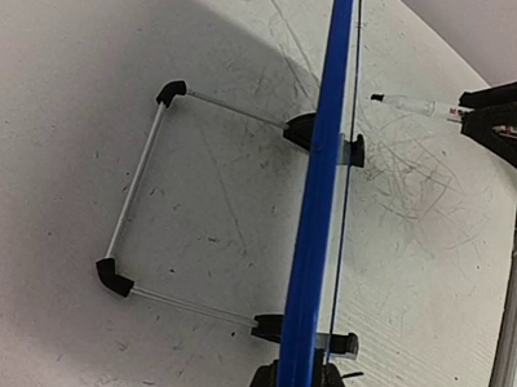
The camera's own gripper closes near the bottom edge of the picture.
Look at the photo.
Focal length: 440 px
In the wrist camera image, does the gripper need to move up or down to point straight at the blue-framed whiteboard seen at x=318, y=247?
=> up
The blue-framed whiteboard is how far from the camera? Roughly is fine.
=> 78 millimetres
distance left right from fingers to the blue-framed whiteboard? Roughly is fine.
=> 3 millimetres to the right
